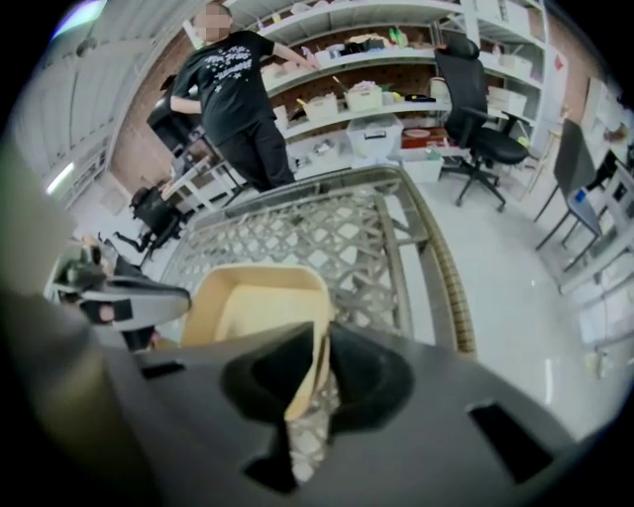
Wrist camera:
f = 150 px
How far back is the point at column 299, row 223 relative to the point at column 259, row 306, as seen by the camera (millimeters)?
87 mm.

How far back is the point at column 348, row 229 relative to the point at column 437, row 305, as seen by the camera (millimeters)?
90 mm.

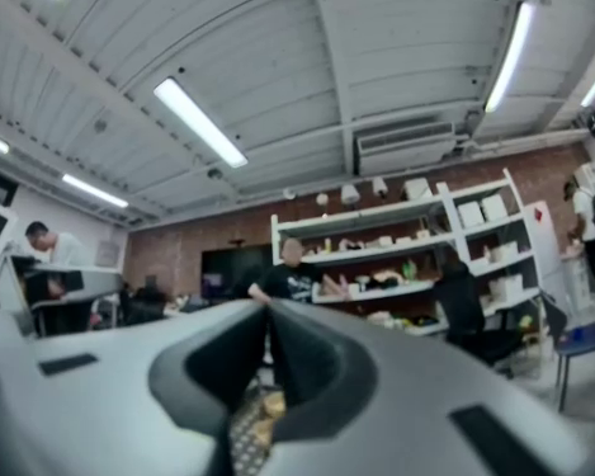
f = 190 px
How far back is the point at column 327, row 173 relative to the point at column 227, row 267, as seen by the camera (millimeters)?
564 mm.

